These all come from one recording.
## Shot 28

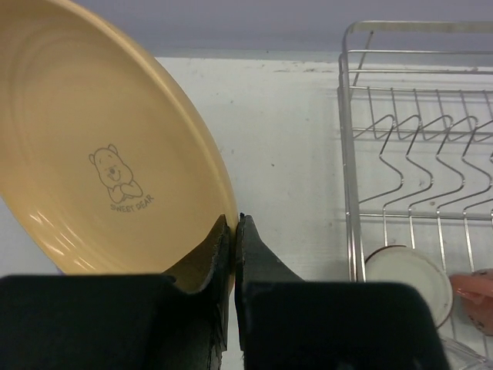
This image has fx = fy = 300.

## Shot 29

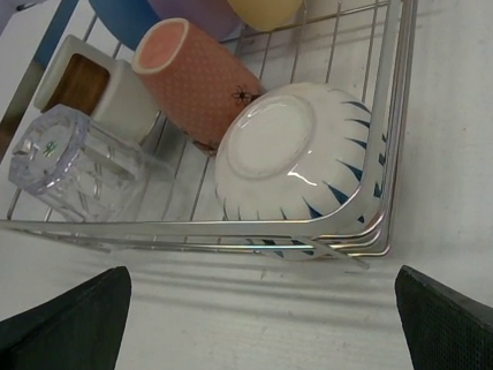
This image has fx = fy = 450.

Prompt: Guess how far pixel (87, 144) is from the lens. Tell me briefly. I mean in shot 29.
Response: About 29.6 cm from the camera.

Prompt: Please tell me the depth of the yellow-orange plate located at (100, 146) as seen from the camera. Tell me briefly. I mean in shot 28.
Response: 16.9 cm.

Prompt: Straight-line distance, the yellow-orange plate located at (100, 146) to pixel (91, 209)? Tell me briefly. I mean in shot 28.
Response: roughly 5.3 cm

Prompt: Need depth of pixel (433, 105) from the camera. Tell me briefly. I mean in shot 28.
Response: Around 40.0 cm.

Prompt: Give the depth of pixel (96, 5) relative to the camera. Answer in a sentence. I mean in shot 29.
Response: The camera is 34.4 cm from pixel (96, 5).

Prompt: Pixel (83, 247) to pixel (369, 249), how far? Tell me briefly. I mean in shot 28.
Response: 29.0 cm or so.

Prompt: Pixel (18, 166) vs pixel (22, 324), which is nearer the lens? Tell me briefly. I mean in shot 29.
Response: Pixel (22, 324).

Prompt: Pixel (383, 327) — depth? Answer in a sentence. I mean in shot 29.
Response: The camera is 24.9 cm from pixel (383, 327).

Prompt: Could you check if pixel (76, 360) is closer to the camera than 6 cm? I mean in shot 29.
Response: No

